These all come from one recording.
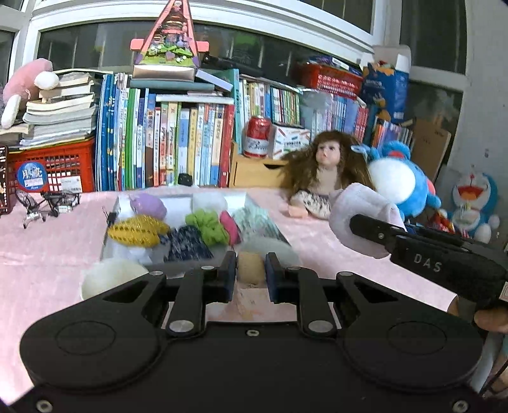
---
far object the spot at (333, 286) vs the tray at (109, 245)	the tray at (109, 245)
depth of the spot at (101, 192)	0.496 m
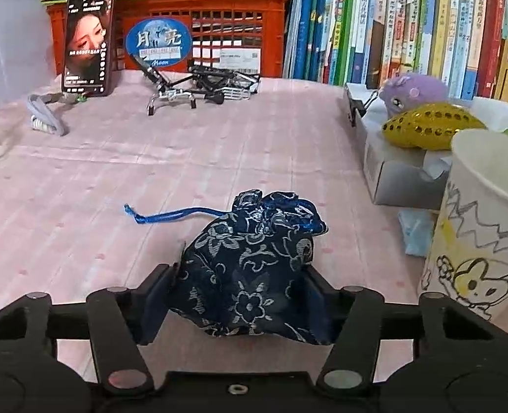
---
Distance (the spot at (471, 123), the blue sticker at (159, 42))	0.437 m
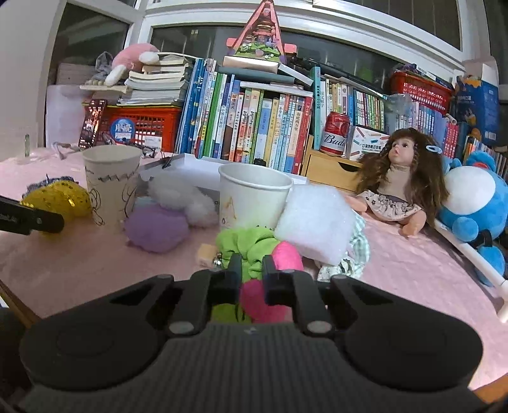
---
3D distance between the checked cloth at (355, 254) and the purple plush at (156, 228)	0.207 m
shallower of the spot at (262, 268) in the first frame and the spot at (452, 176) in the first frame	the spot at (262, 268) in the first frame
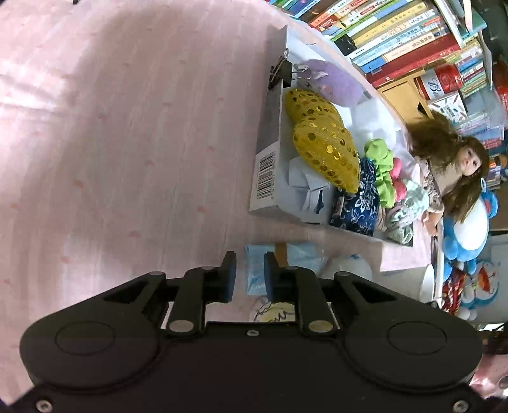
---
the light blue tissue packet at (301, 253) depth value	0.203 m
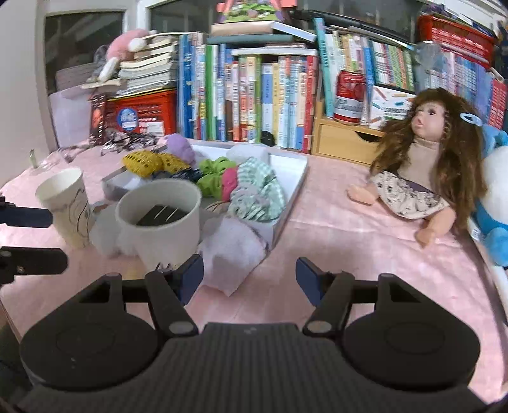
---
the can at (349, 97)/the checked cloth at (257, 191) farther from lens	the can
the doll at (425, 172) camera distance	0.292 m
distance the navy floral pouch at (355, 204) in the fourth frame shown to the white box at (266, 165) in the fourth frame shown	0.111 m
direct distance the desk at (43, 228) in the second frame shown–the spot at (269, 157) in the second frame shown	0.191 m
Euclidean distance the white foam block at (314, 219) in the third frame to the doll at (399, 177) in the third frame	0.379 m
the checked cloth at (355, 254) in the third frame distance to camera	0.231 m
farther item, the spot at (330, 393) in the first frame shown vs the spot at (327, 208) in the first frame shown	the spot at (327, 208) in the first frame shown
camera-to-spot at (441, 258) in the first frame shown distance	0.105 m
